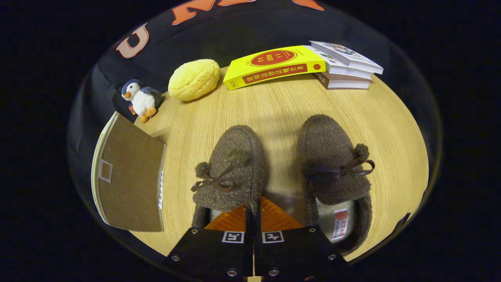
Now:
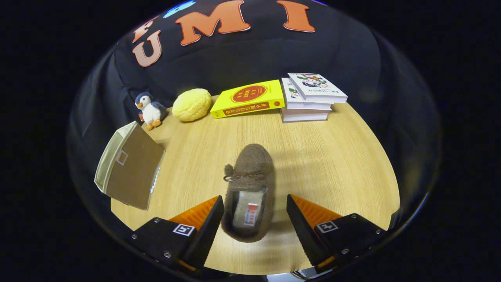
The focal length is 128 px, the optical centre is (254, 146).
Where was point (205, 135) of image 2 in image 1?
[222, 113]
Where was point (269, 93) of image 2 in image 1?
[301, 55]
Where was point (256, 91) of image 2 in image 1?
[281, 54]
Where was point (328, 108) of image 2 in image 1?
[369, 77]
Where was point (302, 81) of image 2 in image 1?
[333, 48]
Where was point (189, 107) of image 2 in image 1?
[192, 79]
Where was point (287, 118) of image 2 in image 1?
[331, 84]
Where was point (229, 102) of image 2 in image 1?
[249, 67]
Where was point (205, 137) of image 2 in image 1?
[223, 115]
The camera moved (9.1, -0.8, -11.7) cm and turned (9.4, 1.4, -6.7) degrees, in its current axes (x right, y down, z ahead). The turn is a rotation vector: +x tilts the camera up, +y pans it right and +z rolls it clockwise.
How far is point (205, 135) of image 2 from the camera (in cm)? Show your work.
Same point in image 1: (222, 113)
Lens distortion: too large to triangulate
Estimated depth ≈ 40.7 cm
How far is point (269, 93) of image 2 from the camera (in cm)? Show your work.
Same point in image 1: (301, 55)
Lens distortion: too large to triangulate
Estimated depth ≈ 39.8 cm
